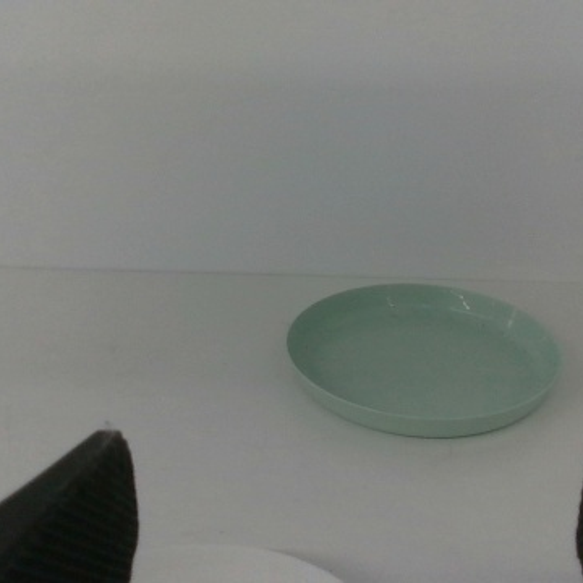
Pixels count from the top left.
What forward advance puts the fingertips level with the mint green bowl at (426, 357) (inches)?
14 in.
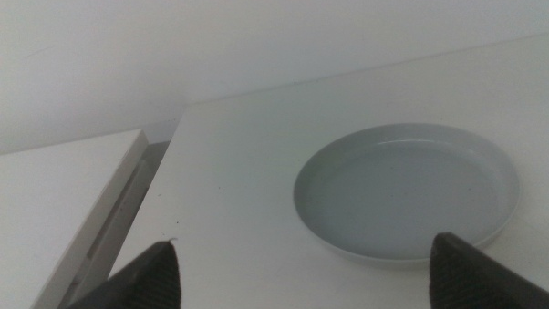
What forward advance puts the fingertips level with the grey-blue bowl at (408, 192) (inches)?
9 in.
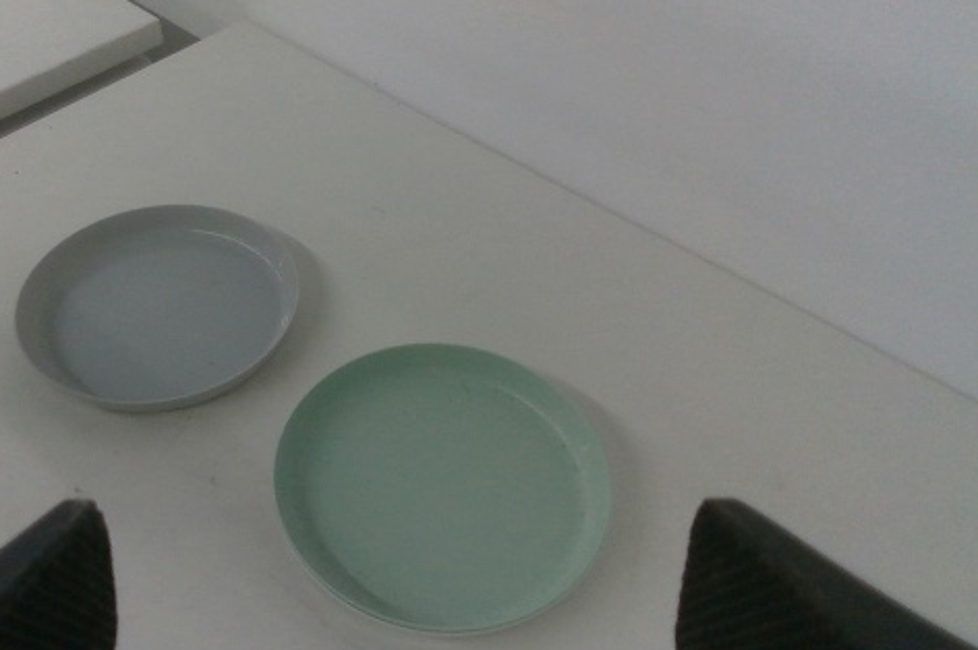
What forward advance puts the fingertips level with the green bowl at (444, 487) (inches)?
15 in.
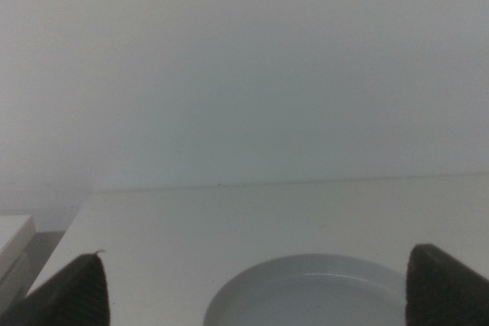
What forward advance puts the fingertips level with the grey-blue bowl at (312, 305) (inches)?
10 in.
